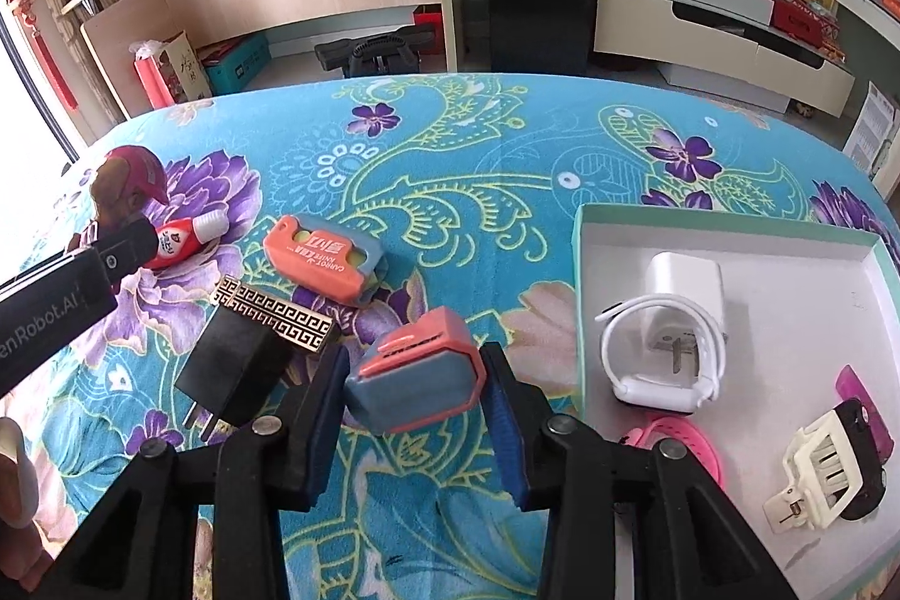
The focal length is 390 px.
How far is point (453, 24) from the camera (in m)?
0.799
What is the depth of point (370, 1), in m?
1.148
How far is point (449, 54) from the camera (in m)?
0.860
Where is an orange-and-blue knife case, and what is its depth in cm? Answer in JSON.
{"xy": [417, 376], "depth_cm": 9.9}
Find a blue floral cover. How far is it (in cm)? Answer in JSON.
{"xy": [474, 149], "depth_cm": 25.7}
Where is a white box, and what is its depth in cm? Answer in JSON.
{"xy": [587, 225], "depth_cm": 18.9}
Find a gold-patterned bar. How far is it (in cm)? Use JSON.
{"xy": [276, 316], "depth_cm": 18.9}
